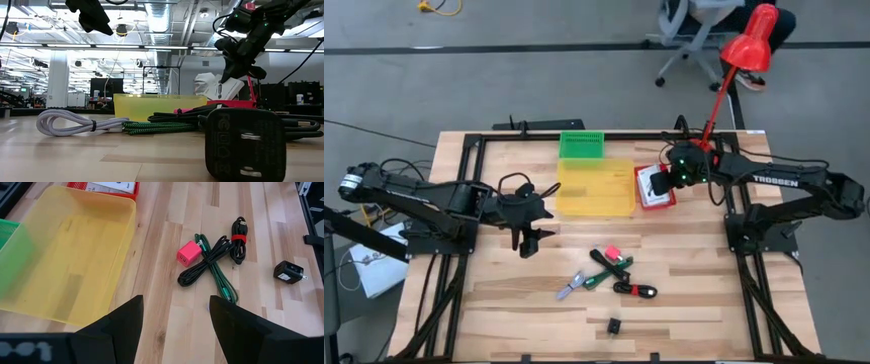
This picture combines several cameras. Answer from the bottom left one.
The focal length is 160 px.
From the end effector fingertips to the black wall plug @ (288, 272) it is 32 cm.
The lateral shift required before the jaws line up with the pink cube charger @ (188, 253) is 4 cm to the right.
